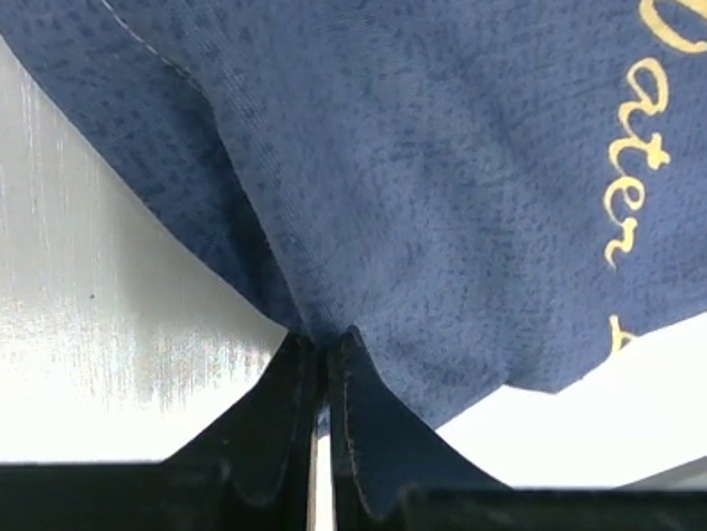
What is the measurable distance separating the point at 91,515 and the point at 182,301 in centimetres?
10.1

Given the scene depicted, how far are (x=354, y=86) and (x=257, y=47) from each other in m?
0.021

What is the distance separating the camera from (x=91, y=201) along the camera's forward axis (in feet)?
0.367

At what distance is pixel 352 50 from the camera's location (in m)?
0.119

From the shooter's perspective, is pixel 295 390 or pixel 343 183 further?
pixel 343 183

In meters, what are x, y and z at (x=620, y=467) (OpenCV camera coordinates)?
(0.098, 0.074, 0.261)

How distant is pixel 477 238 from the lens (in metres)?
0.153

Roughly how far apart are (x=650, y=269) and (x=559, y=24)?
0.084 meters

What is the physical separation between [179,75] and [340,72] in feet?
0.093

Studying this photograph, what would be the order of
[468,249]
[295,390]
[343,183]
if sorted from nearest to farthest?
[295,390], [343,183], [468,249]

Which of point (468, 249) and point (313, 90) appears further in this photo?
point (468, 249)

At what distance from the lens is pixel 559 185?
0.518 ft

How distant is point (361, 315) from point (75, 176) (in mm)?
62

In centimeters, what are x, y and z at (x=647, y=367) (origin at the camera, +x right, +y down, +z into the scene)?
(9.4, 3.2, 22.7)

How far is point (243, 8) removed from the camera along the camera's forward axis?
10.3cm

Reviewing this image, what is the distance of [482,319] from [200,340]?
2.63 inches

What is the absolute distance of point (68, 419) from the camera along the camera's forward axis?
0.442ft

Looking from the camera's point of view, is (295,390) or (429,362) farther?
(429,362)

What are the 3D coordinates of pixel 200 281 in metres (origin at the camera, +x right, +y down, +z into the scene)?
(-0.029, 0.003, 0.131)

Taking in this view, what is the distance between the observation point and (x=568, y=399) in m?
0.217

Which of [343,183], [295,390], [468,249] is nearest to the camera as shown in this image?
[295,390]

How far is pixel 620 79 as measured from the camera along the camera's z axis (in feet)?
0.494

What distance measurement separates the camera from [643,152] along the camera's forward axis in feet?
0.546
